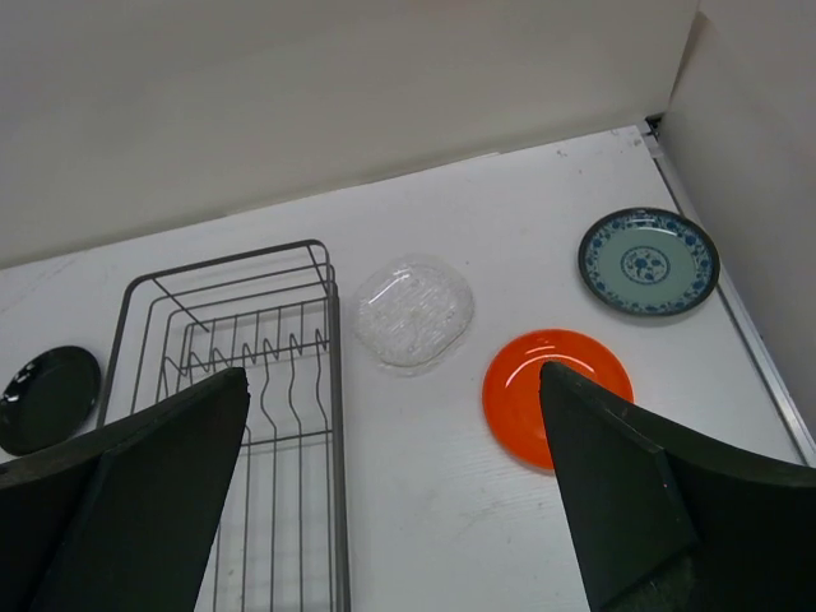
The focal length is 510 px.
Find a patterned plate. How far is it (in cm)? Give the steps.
Position in the image: (650, 262)
Edges: (579, 262), (718, 262)
Span in the image = 718 − 579 = 139 px
Actual span ≈ 15.0 cm
Depth = focal length × actual span / span in the image = 510 × 15.0 / 139 = 55.0 cm
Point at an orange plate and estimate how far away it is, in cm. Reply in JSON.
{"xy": [511, 379], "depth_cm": 55.1}
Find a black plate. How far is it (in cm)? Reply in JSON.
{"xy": [52, 394], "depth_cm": 66.5}
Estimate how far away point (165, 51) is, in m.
0.543
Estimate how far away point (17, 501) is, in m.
0.062
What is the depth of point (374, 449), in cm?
55.0
